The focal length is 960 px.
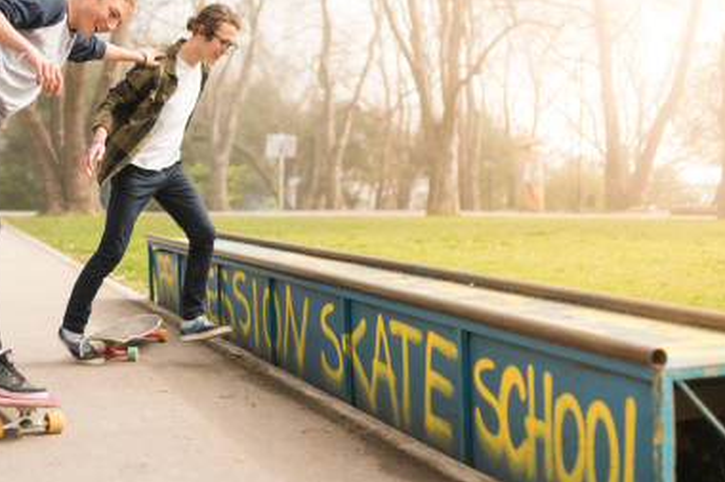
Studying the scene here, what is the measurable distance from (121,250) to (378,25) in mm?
37890

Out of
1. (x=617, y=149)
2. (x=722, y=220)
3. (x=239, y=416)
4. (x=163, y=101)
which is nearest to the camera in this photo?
(x=239, y=416)

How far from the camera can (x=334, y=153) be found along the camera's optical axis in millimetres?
43158

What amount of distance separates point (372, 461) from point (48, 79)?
6.51 ft

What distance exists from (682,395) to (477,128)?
4263 cm

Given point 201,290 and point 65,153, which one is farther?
point 65,153

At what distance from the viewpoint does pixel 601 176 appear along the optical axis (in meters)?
54.7

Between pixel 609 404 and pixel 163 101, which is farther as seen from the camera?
pixel 163 101

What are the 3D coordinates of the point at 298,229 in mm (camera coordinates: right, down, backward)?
(-1310, -235, -19507)

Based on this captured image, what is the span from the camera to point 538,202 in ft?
127

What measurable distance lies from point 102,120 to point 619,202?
3151 cm

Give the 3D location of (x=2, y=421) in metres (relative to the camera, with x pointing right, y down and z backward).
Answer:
(-1.40, 0.71, -3.65)

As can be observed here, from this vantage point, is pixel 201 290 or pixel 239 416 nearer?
pixel 239 416

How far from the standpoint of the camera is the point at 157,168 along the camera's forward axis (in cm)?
519

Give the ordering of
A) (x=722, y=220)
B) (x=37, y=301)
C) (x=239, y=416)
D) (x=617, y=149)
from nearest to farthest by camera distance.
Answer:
(x=239, y=416) < (x=37, y=301) < (x=722, y=220) < (x=617, y=149)

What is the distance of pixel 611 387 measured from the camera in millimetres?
2575

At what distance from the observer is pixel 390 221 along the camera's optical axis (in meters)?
23.7

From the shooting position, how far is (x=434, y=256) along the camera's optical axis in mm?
12086

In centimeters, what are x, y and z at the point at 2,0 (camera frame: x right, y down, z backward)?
(-147, -99, -380)

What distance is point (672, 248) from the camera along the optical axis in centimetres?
1360

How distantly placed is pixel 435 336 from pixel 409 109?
4894 centimetres

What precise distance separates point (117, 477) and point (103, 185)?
2532mm

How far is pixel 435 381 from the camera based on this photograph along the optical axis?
3.41 meters
